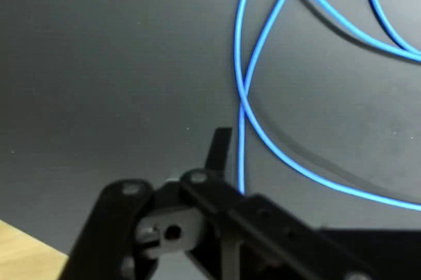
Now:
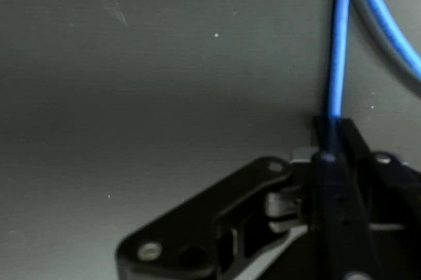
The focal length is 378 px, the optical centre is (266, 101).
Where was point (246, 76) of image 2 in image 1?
[203, 146]
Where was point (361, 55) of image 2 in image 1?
[253, 140]
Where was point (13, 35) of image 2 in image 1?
[106, 124]
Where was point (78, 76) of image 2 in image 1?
[131, 142]
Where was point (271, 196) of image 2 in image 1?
on the gripper
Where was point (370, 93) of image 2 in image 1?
[258, 156]
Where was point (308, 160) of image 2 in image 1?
on the gripper
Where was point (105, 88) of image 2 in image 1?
[141, 148]
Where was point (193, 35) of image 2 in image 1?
[181, 128]
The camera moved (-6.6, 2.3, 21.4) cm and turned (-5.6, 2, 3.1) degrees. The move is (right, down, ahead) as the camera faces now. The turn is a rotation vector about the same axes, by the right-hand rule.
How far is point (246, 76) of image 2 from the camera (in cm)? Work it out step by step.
Match in image 1: (203, 146)
Lens distortion: small
Corrected for the turn = (203, 146) rotated by (5.6, -2, -3.1) degrees = (191, 113)
Disparity in x = 191 - 246 = -55 px
Pixels from centre = 191 - 266 = -75 px
Depth = (focal length × move right - pixels from centre × move ahead) / disparity = (378 × (-6.6) - (-75) × 21.4) / (-55) = (-2494.8 - (-1605)) / (-55) = -889.8 / (-55) = 16.2 cm
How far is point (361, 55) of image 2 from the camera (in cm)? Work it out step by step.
Match in image 1: (253, 140)
Lens distortion: small
Corrected for the turn = (253, 140) rotated by (5.6, -2, -3.1) degrees = (241, 104)
Disparity in x = 241 - 361 = -120 px
Pixels from centre = 241 - 266 = -25 px
Depth = (focal length × move right - pixels from centre × move ahead) / disparity = (378 × (-6.6) - (-25) × 21.4) / (-120) = (-2494.8 - (-535)) / (-120) = -1959.8 / (-120) = 16.3 cm
